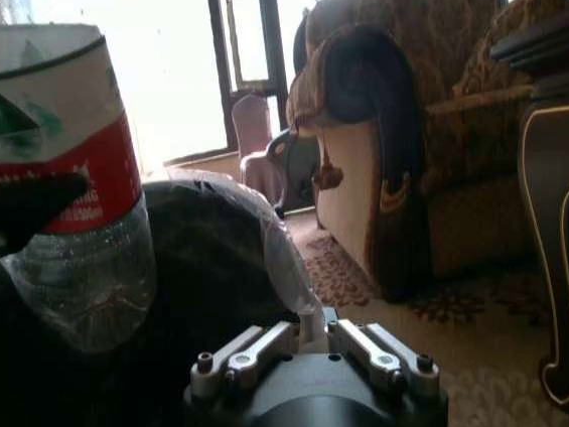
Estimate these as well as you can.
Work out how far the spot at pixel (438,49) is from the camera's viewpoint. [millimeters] 1539mm
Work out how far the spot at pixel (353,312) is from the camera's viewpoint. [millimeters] 1039mm
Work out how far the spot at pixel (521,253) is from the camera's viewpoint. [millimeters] 1090mm
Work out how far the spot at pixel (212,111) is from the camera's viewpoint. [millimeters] 3500mm
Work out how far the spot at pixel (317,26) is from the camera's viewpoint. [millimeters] 1520mm
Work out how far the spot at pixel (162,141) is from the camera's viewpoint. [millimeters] 3352mm
